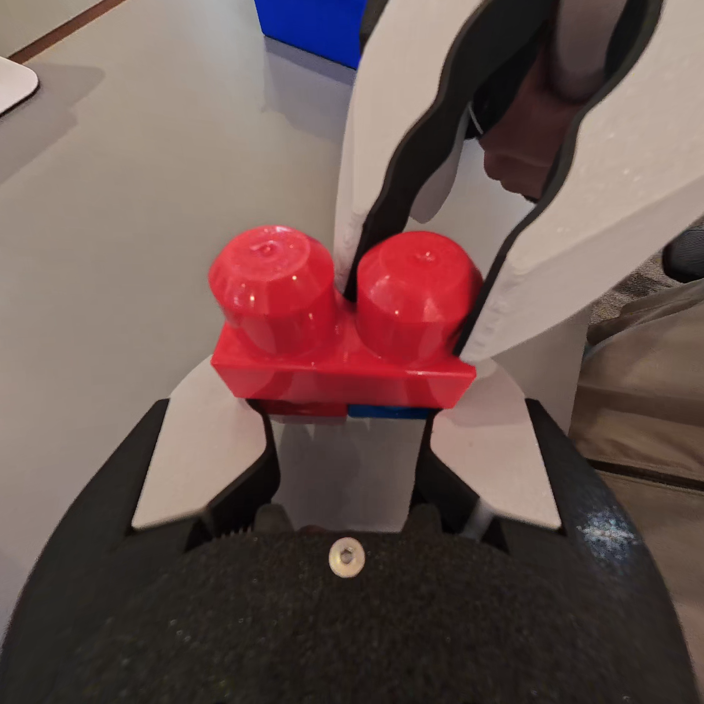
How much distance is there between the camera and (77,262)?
0.721 feet

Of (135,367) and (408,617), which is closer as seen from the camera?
(408,617)

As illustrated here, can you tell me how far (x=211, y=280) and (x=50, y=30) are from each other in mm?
511

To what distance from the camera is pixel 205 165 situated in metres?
0.26

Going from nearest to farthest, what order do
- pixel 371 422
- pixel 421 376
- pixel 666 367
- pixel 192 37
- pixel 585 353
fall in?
pixel 421 376 → pixel 371 422 → pixel 666 367 → pixel 585 353 → pixel 192 37

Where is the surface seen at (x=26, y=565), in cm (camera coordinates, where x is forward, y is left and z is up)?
(15.4, 17.0, -11.1)

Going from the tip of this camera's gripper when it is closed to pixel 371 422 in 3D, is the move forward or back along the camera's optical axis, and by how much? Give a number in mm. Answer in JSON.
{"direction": "forward", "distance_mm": 49}

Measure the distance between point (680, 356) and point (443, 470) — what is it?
263mm

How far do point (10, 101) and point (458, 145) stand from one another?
419mm

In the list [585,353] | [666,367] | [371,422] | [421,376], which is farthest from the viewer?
[585,353]

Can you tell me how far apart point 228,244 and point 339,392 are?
0.04 meters

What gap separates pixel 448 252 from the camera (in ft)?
0.20

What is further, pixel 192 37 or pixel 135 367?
pixel 192 37

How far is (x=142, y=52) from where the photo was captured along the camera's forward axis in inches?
12.33

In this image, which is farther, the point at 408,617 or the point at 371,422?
the point at 371,422

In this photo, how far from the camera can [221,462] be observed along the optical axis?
6.9 cm

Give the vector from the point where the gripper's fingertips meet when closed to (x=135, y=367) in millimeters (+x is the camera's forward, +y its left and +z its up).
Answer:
(51, 141, -20)

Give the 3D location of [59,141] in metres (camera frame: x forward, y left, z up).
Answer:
(0.261, 0.259, 0.186)

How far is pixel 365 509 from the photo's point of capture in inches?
6.83

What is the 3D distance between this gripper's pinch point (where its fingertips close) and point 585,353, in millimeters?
244

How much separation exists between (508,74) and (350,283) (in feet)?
0.23

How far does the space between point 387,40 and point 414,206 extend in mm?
42

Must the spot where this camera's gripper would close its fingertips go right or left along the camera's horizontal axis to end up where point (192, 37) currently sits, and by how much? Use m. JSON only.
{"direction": "left", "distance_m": 0.176}

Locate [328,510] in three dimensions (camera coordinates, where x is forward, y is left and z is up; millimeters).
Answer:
(172, 14, -92)

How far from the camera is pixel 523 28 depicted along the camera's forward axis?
0.07m

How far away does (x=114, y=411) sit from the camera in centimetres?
18.4

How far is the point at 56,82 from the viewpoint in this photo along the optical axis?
0.946ft
